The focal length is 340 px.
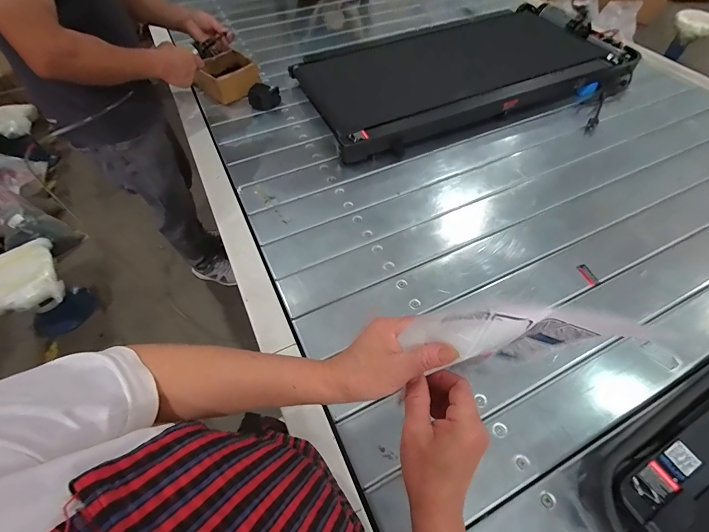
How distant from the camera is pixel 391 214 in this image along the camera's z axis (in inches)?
32.23

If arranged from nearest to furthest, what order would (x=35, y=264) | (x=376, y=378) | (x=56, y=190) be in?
(x=376, y=378), (x=35, y=264), (x=56, y=190)

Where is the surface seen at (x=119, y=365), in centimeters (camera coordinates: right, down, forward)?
(-19.4, 8.2, 27.9)

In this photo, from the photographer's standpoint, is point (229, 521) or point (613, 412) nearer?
point (229, 521)

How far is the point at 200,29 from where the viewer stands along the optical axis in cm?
97.8

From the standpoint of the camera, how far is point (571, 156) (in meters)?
0.967

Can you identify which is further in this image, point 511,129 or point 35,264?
point 35,264

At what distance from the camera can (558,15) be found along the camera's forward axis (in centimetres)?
130.7

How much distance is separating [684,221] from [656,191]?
0.337ft

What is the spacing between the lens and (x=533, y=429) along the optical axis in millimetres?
535

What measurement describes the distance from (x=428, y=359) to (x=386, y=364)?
0.116 feet

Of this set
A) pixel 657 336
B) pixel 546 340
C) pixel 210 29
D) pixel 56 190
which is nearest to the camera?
pixel 546 340

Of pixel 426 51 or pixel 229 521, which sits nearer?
pixel 229 521

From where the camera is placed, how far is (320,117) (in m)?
1.065

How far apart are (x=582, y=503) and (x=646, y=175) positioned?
84.2 cm

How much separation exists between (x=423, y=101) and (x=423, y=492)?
1.078m

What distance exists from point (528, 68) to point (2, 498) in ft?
4.738

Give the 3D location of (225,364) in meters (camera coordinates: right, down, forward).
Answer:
(-0.113, 0.086, 0.298)

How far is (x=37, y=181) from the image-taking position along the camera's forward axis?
1701 mm

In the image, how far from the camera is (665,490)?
0.430 m

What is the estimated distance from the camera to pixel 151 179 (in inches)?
41.23

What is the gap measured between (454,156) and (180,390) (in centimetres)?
90.4

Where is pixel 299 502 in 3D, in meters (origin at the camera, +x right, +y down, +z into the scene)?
(-0.041, 0.174, 0.250)
